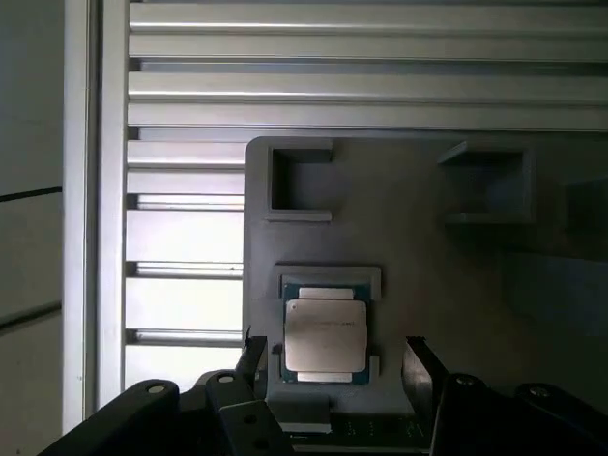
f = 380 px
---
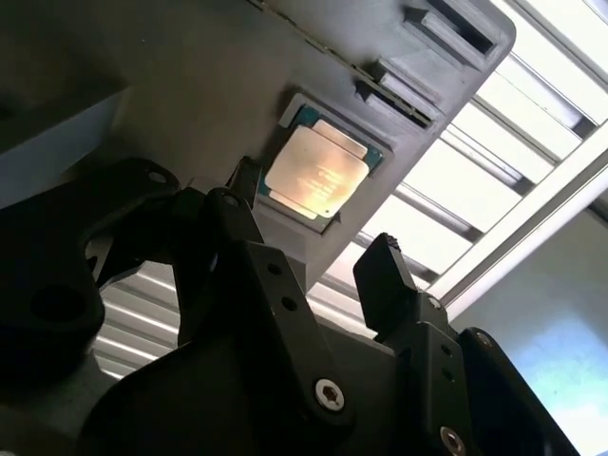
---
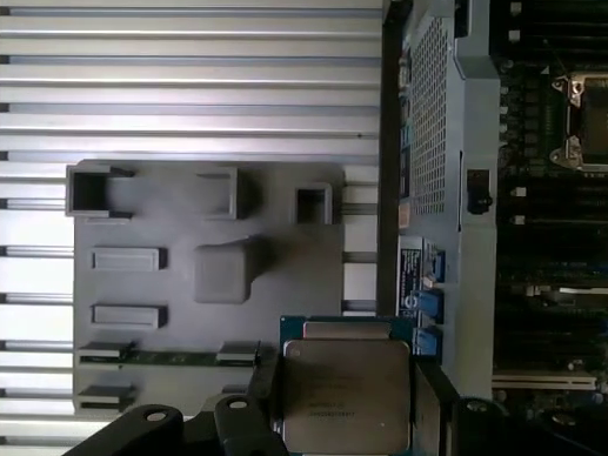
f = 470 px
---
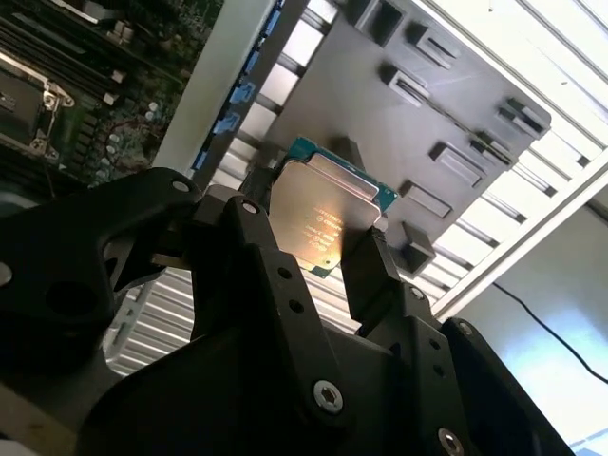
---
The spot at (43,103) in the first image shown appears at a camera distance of one hundred seven centimetres.
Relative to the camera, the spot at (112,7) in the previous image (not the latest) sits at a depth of thirty-eight centimetres.
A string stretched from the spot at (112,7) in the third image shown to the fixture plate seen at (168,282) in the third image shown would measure twenty-three centimetres.
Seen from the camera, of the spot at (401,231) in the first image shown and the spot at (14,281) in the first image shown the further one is the spot at (14,281) in the first image shown.
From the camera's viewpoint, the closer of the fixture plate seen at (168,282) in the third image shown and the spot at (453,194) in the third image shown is the spot at (453,194) in the third image shown.
